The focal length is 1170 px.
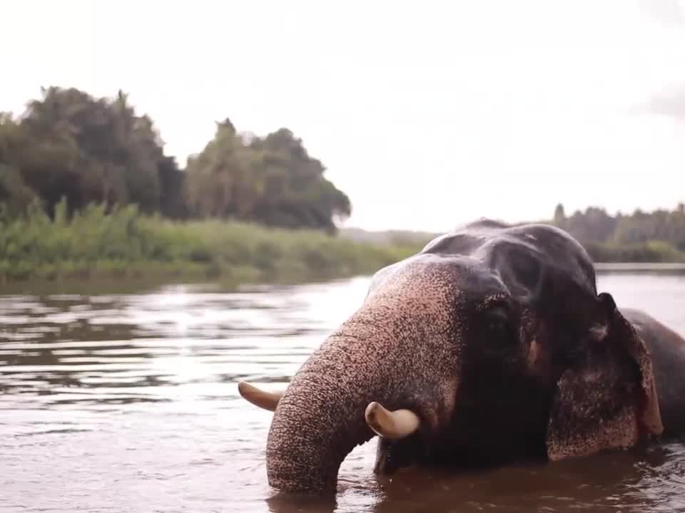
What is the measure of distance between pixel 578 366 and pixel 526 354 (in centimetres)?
37

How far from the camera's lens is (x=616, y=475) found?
5830 millimetres

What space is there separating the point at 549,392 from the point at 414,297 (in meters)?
0.98

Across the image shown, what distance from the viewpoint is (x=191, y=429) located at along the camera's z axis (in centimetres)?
708

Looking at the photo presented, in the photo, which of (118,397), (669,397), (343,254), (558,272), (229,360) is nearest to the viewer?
(558,272)

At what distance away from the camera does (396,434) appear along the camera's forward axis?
4840mm

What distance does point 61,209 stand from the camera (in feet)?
124

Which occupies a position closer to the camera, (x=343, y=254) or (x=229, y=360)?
(x=229, y=360)

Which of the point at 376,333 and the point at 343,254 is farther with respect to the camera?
the point at 343,254

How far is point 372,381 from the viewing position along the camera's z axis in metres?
4.94

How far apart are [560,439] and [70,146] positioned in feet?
167

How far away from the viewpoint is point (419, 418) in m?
5.16

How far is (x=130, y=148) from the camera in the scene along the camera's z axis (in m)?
59.6

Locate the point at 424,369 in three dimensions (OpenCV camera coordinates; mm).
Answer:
(358, 497, 5178)

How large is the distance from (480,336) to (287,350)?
22.9 feet

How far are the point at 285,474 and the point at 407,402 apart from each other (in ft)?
2.14

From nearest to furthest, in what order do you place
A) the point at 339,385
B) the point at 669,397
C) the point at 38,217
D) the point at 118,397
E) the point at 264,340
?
the point at 339,385 < the point at 669,397 < the point at 118,397 < the point at 264,340 < the point at 38,217

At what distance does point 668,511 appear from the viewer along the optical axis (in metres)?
5.05

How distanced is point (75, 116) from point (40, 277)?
29.0 metres

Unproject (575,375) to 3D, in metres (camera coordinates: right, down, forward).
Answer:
(1.14, 0.59, 5.82)

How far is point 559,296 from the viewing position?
5784mm

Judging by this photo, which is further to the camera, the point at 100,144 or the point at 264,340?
the point at 100,144

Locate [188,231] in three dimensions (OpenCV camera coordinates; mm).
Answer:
(-5611, -920, 42502)
